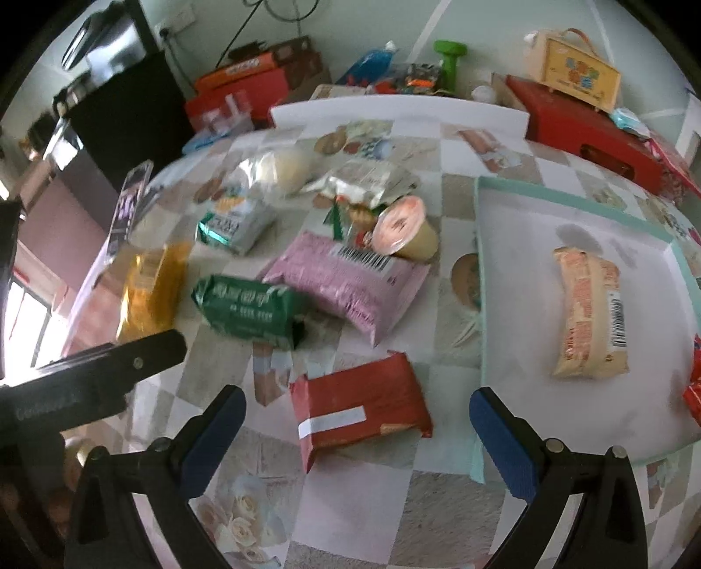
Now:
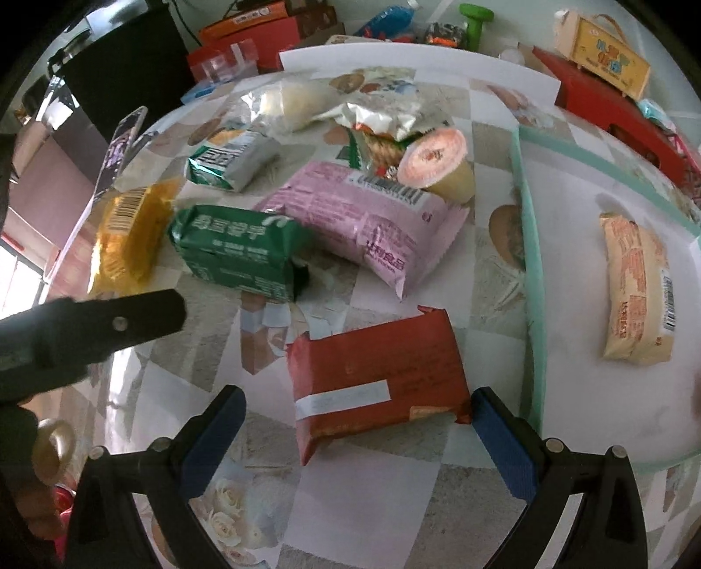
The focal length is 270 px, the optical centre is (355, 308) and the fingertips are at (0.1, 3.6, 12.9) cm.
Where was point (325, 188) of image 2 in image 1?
[313, 261]
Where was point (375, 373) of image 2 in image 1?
[354, 401]
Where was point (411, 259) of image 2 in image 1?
[379, 316]
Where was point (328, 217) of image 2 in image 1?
[316, 285]
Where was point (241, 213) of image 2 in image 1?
[249, 283]
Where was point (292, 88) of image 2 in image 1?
[283, 158]
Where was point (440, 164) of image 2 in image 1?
[404, 231]
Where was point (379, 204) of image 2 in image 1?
[353, 274]
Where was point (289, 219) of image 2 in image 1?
[286, 288]
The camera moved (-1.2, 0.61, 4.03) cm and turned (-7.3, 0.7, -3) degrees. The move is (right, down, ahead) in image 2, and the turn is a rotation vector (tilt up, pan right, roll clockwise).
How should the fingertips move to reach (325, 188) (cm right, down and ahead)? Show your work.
In image 1: (313, 261)
Lens distortion: too large to triangulate
Depth: about 12.3 cm
Right of the camera: about -1.5 cm
Down from the camera: about -5.9 cm
Offset = (right, down, depth) - fingertips = (-1.5, -5.9, 12.3) - (0.1, 3.6, 12.9) = (-1.6, -9.5, -0.6) cm
Between the fingers? no
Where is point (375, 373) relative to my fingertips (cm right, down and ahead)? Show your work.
In image 1: (354, 401)
Lens distortion: small
Corrected for the turn = (354, 401) rotated by (7.3, -0.7, 3) degrees = (347, 364)
Parallax in x = 347 - 375 = -28 px
Pixels from centre = 347 - 355 = -8 px
Depth = (focal length * move right - pixels from centre * move ahead) / parallax = (270 * (-1.2) - (-8) * 4.03) / (-28) = (-324 - (-32.24)) / (-28) = -291.76 / (-28) = 10.4 cm
Right of the camera = (x - centre x) * depth / focal length = (375 - 355) * 10.4 / 270 = 0.8 cm
Down from the camera = (y - centre y) * depth / focal length = (373 - 308) * 10.4 / 270 = 2.5 cm
Offset = (right, down, depth) - fingertips = (0.8, 2.5, 10.4) - (0.1, 3.6, 12.9) = (0.7, -1.1, -2.5) cm
Between the fingers? maybe
